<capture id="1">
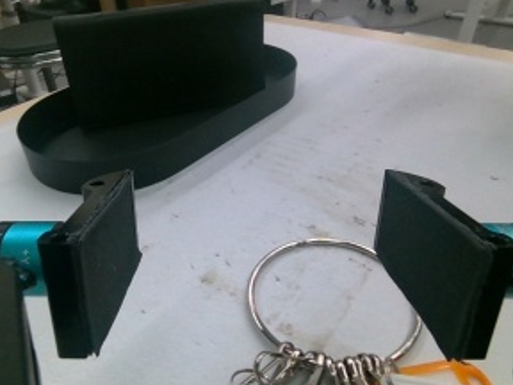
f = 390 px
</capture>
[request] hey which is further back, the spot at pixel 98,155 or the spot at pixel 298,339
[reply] The spot at pixel 98,155.
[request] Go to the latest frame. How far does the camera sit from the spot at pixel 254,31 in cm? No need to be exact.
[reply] 37 cm.
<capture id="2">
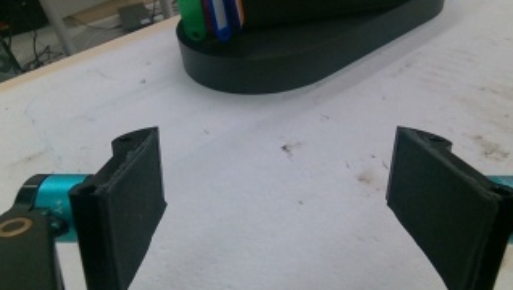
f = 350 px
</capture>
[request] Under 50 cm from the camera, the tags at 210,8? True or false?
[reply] True.
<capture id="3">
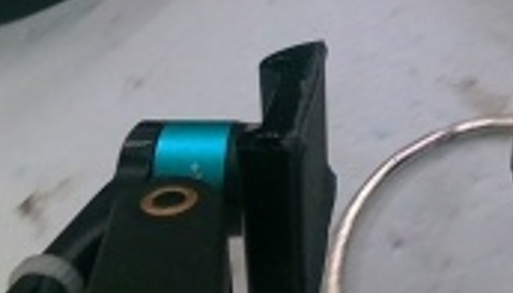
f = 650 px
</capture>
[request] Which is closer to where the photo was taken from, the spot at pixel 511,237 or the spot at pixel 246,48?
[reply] The spot at pixel 511,237.
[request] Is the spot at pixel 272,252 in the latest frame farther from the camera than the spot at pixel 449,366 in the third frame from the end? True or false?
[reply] False.
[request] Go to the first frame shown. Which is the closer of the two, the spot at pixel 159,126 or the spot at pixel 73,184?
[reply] The spot at pixel 73,184.
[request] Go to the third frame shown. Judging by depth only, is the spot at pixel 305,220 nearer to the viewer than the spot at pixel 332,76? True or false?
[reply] True.
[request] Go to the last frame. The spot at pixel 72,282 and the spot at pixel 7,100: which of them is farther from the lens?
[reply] The spot at pixel 7,100.
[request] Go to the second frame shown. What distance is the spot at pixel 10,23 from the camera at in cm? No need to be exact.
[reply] 213 cm.
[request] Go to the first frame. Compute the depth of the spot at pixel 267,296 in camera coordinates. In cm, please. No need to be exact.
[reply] 21 cm.
